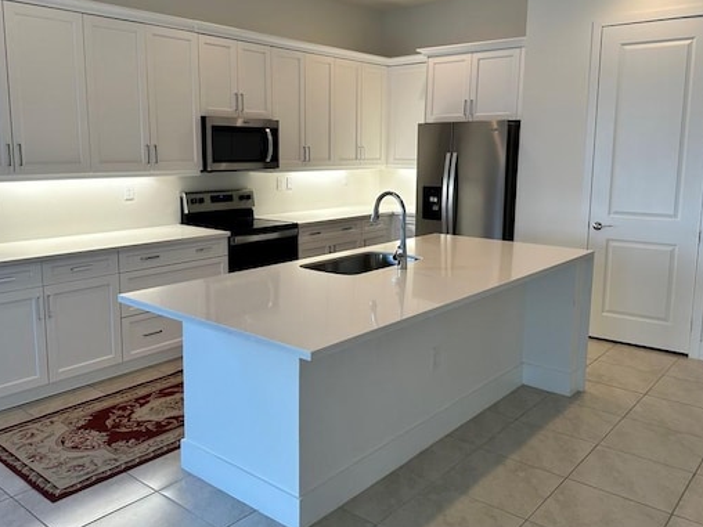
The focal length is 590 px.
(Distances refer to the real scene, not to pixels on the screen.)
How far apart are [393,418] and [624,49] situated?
3.23 m

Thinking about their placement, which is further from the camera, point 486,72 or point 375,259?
point 486,72

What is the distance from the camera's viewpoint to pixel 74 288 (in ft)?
11.0

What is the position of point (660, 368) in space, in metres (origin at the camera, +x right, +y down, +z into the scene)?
(2.07, 0.70, 4.08)

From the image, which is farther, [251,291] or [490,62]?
[490,62]

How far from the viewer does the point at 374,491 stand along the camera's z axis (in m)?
2.52

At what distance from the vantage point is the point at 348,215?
5.32 metres

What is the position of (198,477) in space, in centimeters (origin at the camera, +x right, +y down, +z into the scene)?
(-67, 93, 257)

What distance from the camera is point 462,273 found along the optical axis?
2.85 metres

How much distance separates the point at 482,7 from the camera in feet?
18.2

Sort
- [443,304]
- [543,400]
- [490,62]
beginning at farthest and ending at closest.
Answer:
1. [490,62]
2. [543,400]
3. [443,304]

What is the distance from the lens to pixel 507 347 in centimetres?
356

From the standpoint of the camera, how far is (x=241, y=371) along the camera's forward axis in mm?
2317

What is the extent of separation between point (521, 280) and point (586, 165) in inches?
86.4

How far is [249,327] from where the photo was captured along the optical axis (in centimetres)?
196

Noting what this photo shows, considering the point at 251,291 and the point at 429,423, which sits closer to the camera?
the point at 251,291

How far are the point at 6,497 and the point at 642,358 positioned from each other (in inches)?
156

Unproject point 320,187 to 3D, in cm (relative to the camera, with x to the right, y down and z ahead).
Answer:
(-31, -75, 577)

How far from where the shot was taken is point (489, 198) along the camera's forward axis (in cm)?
480

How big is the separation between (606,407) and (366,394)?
1679 mm

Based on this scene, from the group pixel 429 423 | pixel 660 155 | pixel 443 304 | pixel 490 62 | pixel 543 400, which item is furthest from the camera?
pixel 490 62

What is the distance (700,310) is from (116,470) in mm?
3857

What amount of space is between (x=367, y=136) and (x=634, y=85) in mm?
2387
